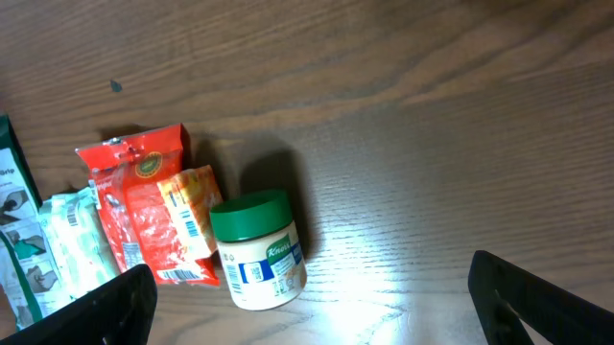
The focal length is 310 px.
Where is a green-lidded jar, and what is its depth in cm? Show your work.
Location: (252, 223)
Opposite edges: (222, 261), (298, 240)
Apparent size = √((298 − 222)² + (261 − 240)²) = 79 px
True size ≈ 6.2 cm
Depth = focal length × true size / apparent size = 310 × 6.2 / 79 = 24.3 cm
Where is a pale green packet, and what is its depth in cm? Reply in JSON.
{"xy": [82, 252], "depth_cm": 34.2}
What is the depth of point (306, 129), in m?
0.269
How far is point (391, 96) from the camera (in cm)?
24.5
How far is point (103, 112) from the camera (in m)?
0.324
